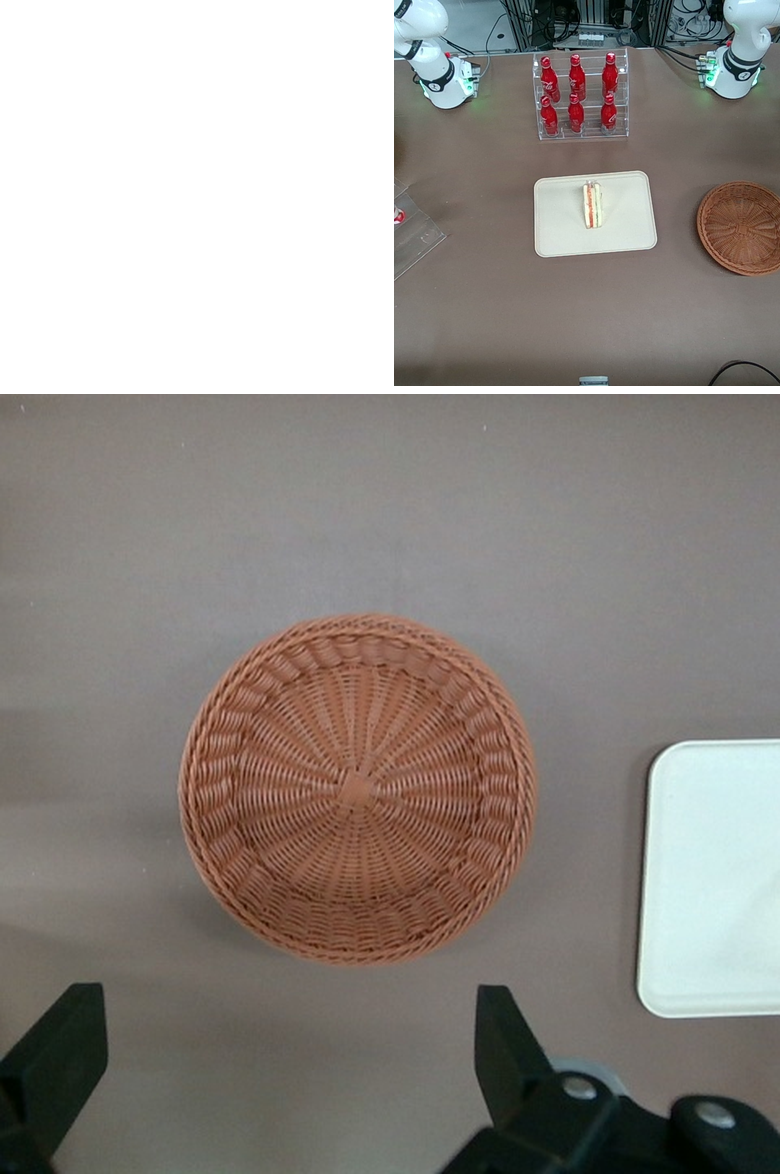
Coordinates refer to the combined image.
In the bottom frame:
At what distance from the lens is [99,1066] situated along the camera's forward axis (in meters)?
0.141

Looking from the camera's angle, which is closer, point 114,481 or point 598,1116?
point 598,1116

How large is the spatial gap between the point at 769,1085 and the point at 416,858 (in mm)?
430

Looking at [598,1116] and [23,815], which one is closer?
[598,1116]

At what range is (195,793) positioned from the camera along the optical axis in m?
0.513

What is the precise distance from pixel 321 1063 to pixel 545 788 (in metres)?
0.344

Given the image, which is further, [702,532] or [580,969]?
[580,969]

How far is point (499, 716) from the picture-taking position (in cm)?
51.7

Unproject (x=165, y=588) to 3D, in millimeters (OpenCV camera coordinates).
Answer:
(-196, -171, 536)

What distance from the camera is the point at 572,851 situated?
23.60 inches

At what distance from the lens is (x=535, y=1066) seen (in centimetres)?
11.6

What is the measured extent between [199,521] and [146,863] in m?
0.309

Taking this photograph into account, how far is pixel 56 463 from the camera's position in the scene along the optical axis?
0.515 meters

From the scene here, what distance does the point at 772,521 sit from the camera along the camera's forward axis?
57.0 centimetres

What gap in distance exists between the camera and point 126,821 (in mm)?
562

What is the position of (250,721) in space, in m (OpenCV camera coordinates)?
(-0.121, -0.054, 0.541)

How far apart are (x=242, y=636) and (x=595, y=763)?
337 mm

